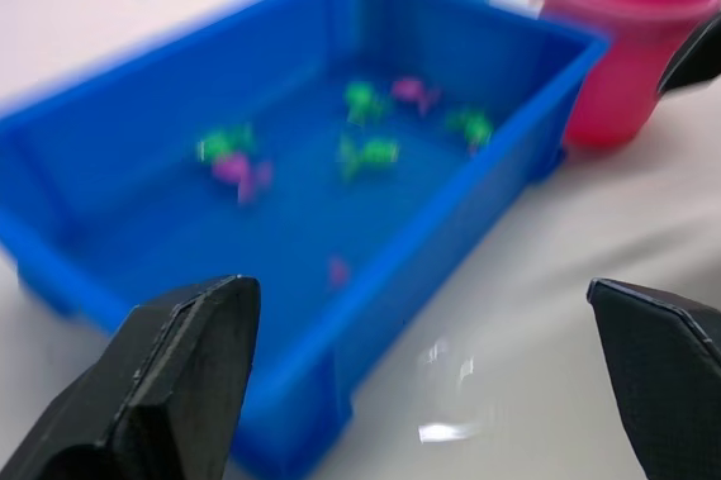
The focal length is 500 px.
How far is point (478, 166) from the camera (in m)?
0.224
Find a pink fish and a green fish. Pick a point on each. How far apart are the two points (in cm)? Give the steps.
Pink fish: at (232, 170), depth ≈ 30.0 cm
Green fish: at (379, 152), depth ≈ 31.8 cm
Offset in the image plane ≈ 8.9 cm
Depth offset = 31.8 - 30.0 = 1.8 cm
Total distance = sqrt(offset in the image plane^2 + depth offset^2) = sqrt(8.9^2 + 1.8^2) = 9.1 cm
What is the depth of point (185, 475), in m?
0.064
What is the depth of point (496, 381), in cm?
24.0
